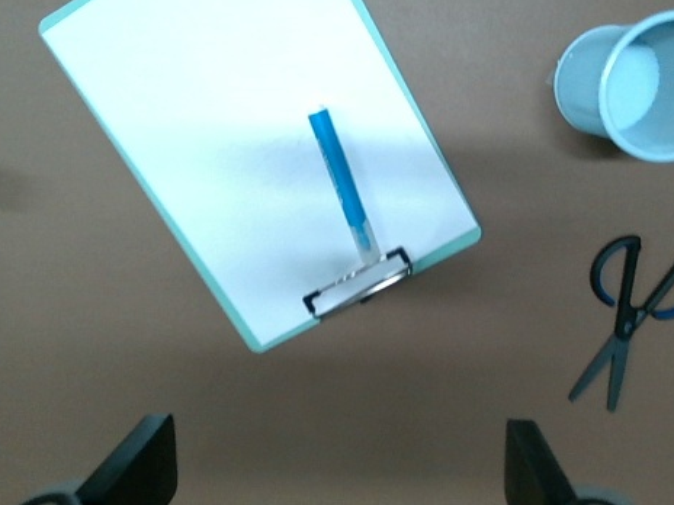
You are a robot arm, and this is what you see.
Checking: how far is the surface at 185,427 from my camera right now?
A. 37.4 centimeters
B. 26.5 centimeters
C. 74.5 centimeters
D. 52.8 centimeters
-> D
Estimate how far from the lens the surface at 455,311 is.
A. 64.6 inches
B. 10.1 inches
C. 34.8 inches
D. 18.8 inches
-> D
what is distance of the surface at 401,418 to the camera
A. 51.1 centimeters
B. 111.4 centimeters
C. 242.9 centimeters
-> A
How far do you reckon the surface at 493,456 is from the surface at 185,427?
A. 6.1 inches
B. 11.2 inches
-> B
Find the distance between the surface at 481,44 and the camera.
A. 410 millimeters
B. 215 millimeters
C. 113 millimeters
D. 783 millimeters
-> A
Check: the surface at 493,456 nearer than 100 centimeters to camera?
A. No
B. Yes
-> B
